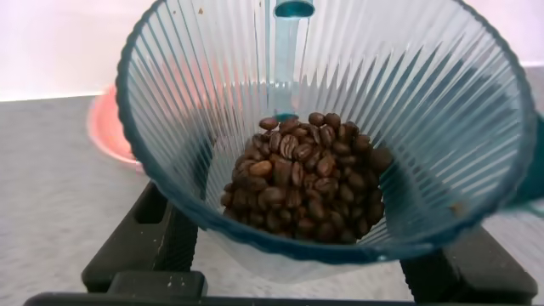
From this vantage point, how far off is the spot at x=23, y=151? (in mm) 351 millimetres
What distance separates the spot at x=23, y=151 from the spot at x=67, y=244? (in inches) 5.9 inches
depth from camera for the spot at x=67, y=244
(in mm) 296 millimetres
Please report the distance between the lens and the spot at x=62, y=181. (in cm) 33.5 centimetres
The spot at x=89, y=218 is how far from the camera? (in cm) 31.4 centimetres
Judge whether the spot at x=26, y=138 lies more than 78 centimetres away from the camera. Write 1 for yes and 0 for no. 0
